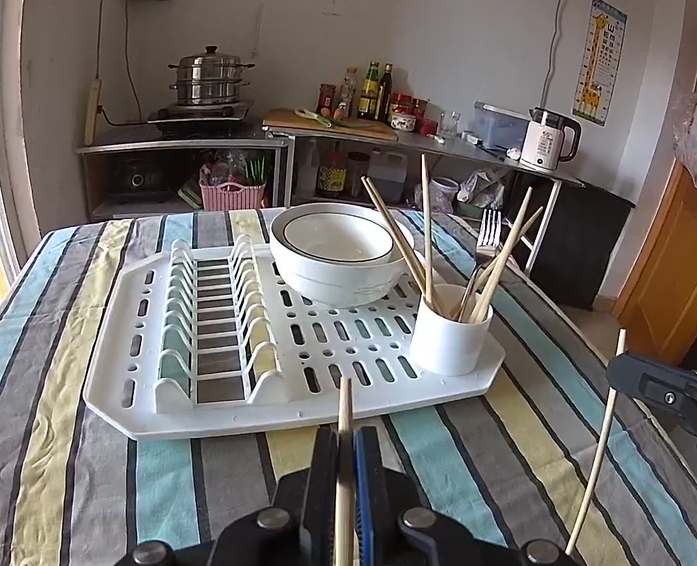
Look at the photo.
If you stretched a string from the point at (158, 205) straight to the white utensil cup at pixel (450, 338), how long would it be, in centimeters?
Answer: 127.9 cm.
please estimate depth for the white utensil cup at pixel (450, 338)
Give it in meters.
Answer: 0.333 m.
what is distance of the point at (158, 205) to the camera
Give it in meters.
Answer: 1.304 m.
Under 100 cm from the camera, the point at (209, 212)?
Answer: Yes.
